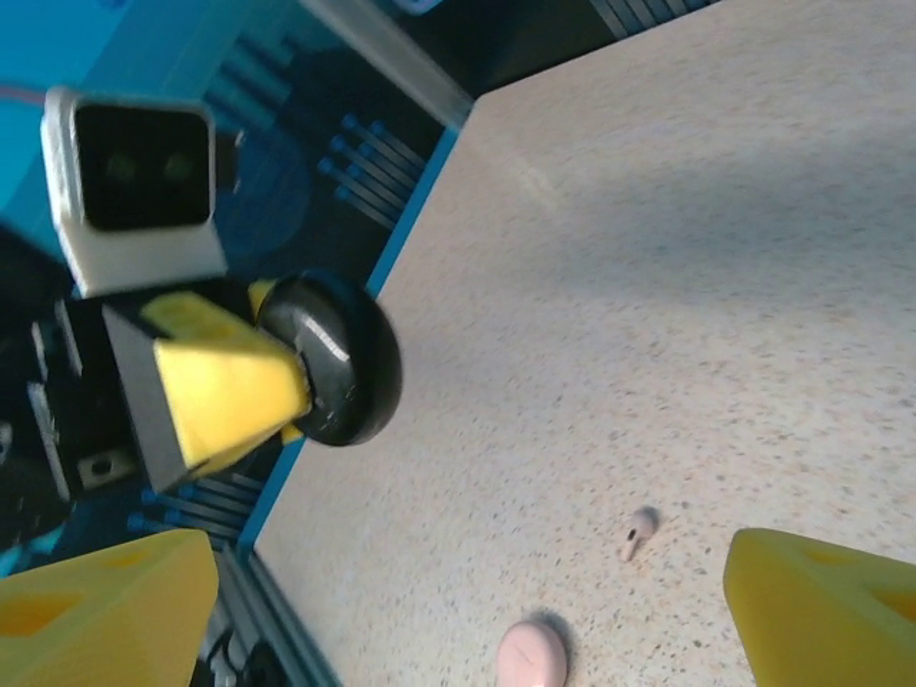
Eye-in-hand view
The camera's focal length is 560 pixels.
Say whether the arm needs to shift left or right to align with the pale earbud at pixel (x=644, y=523).

right

How far does the TCP still need to travel forward to reach the level of the pale earbud at pixel (x=644, y=523)? Report lengths in millimetres. A rough figure will do. Number only.

188

